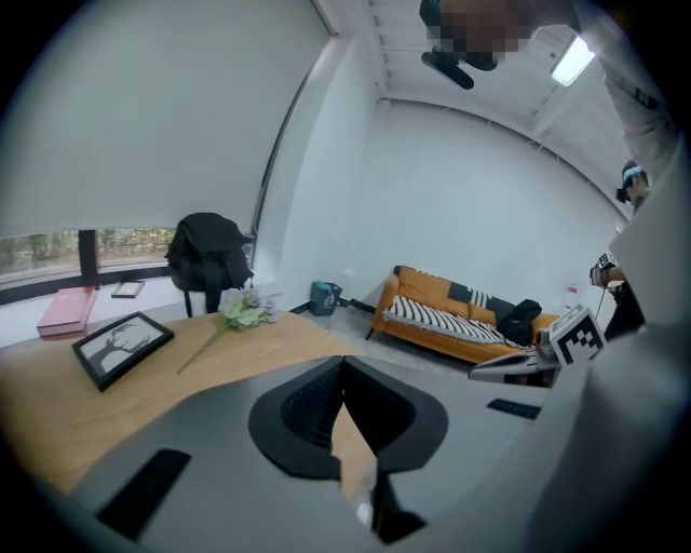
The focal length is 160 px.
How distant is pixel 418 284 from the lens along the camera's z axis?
1.46m

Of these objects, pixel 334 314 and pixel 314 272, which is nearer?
pixel 314 272

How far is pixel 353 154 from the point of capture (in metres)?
1.36

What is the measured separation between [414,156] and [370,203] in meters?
0.76

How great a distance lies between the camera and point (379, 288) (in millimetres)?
1809

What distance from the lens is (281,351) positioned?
1.152 ft

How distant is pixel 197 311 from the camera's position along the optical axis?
1.750 ft

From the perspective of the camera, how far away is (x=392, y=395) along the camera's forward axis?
0.06 meters

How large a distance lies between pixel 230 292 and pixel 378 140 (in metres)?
2.18

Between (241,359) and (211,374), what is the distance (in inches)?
2.76

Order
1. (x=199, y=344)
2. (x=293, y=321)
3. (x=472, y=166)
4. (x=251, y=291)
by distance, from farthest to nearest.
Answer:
(x=472, y=166)
(x=293, y=321)
(x=251, y=291)
(x=199, y=344)

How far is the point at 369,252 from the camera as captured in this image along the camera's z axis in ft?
5.87

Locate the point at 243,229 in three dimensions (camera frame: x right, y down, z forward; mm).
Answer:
(-608, -312, 908)

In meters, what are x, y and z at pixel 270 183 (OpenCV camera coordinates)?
(-0.462, -0.632, 0.930)

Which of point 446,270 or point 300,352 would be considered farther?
point 446,270

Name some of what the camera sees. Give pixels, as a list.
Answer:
- pink book [68, 310]

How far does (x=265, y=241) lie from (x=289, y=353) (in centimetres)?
85.7

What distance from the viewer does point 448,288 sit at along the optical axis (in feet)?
4.72
